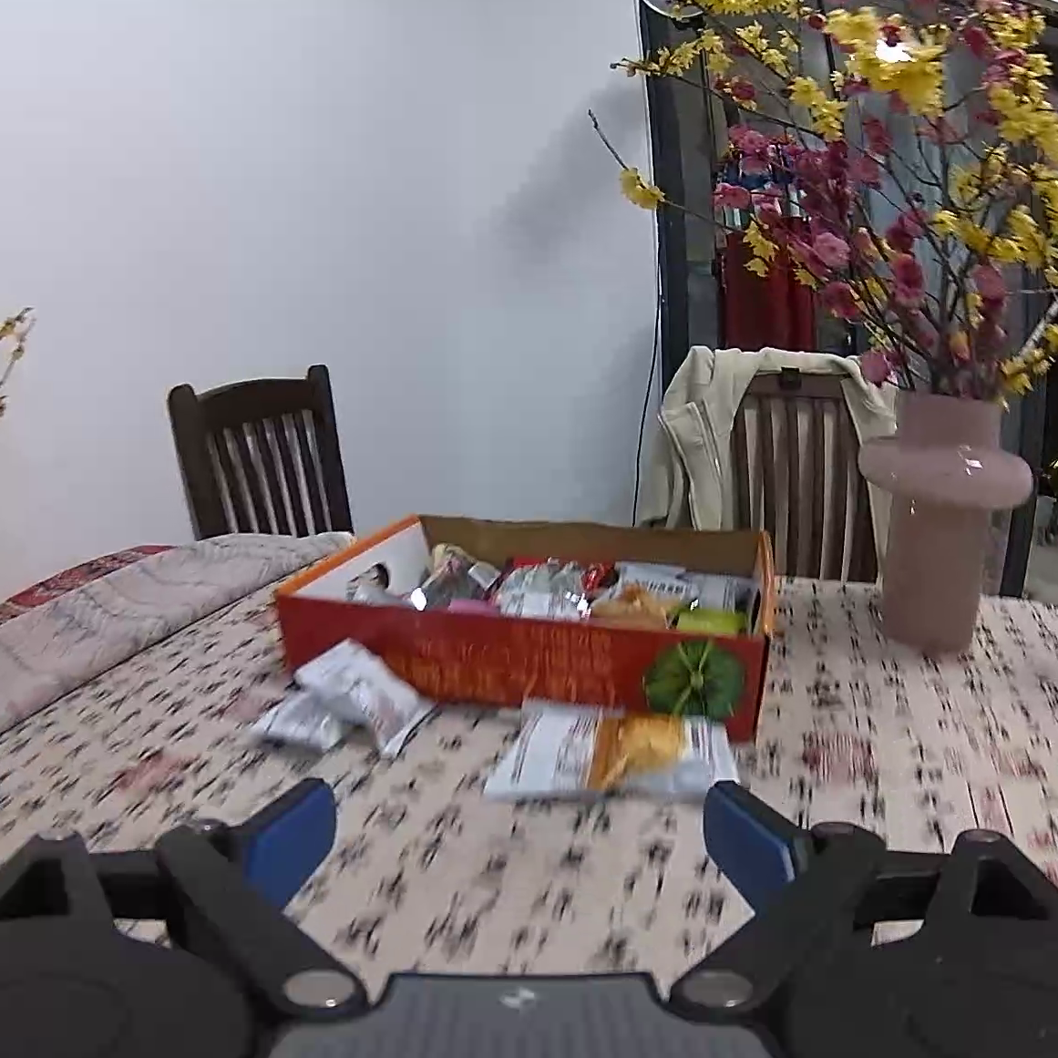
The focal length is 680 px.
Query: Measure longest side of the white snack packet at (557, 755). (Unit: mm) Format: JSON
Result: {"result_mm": 119}
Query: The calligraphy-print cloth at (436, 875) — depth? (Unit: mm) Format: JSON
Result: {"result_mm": 289}
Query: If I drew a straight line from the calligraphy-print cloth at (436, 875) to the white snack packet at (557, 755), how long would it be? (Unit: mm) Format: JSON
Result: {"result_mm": 95}
